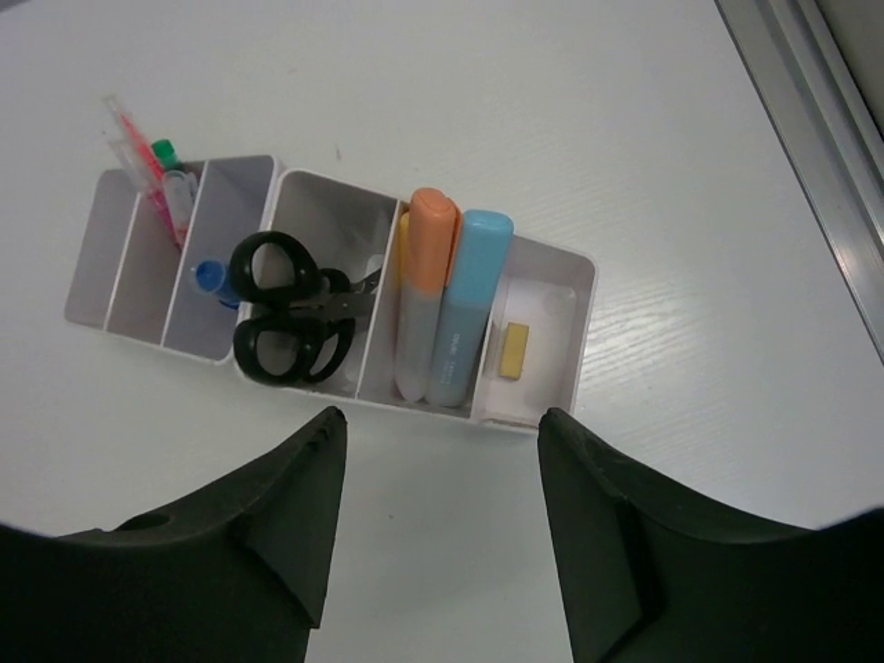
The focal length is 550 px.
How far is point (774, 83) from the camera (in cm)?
35.2
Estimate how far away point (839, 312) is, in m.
0.325
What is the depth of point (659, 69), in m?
0.355
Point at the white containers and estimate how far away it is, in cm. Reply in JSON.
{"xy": [587, 296], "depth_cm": 28.5}
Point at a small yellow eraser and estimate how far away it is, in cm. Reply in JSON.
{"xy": [514, 350], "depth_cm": 32.4}
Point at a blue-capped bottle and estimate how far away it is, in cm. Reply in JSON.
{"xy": [212, 276], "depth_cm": 23.4}
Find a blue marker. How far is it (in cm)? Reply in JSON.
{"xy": [468, 311], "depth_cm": 25.2}
